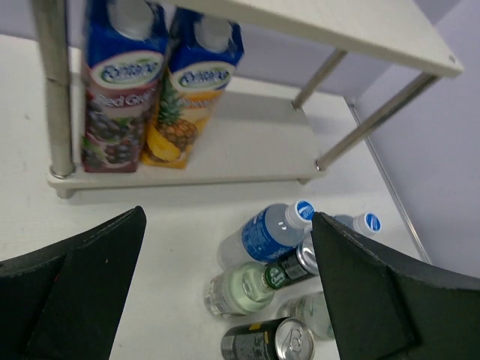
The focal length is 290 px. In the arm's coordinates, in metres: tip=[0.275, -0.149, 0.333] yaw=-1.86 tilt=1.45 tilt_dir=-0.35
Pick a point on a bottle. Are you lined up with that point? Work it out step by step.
Bottle: at (272, 232)
Spot straight below the gripper: (132, 307)
Gap right in the picture: about 0.128 m
Gap up in the picture: about 0.074 m
Picture right, in the arm's axes = (cos(yaw), sin(yaw)) = (cos(-1.86), sin(-1.86)) = (-0.285, -0.958)
Picture up, in the arm's axes = (-sin(yaw), cos(yaw)) = (0.958, -0.285)
Move = gap right * picture right + gap up * picture up = 0.128 * (-0.285, -0.958) + 0.074 * (0.958, -0.285) = (0.034, -0.144) m
New position = tip + move = (0.275, -0.149) + (0.034, -0.144) = (0.309, -0.293) m
Distance to move = sqrt(0.034^2 + (-0.144)^2) = 0.148 m
Lined up (within 0.02 m)? 0.148 >= 0.02, so no
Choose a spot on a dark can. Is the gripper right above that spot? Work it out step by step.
Dark can: at (280, 339)
Spot straight below the gripper: (132, 307)
Gap right in the picture: about 0.145 m
Gap up in the picture: about -0.040 m
Picture right, in the arm's axes = (cos(yaw), sin(yaw)) = (cos(-1.86), sin(-1.86)) = (-0.285, -0.958)
Picture up, in the arm's axes = (-sin(yaw), cos(yaw)) = (0.958, -0.285)
Move = gap right * picture right + gap up * picture up = 0.145 * (-0.285, -0.958) + (-0.040) * (0.958, -0.285) = (-0.080, -0.128) m
New position = tip + move = (0.275, -0.149) + (-0.080, -0.128) = (0.195, -0.277) m
Distance to move = sqrt((-0.080)^2 + (-0.128)^2) = 0.151 m
Lined up (within 0.02 m)? 0.151 >= 0.02, so no
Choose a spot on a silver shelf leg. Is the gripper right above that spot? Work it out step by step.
Silver shelf leg: at (424, 80)
Spot straight below the gripper: (132, 307)
Gap right in the picture: about 0.300 m
Gap up in the picture: about 0.279 m
Picture right, in the arm's axes = (cos(yaw), sin(yaw)) = (cos(-1.86), sin(-1.86)) = (-0.285, -0.958)
Picture up, in the arm's axes = (-sin(yaw), cos(yaw)) = (0.958, -0.285)
Move = gap right * picture right + gap up * picture up = 0.300 * (-0.285, -0.958) + 0.279 * (0.958, -0.285) = (0.182, -0.367) m
New position = tip + move = (0.275, -0.149) + (0.182, -0.367) = (0.457, -0.516) m
Distance to move = sqrt(0.182^2 + (-0.367)^2) = 0.410 m
Lined up (within 0.02 m)? 0.410 >= 0.02, so no
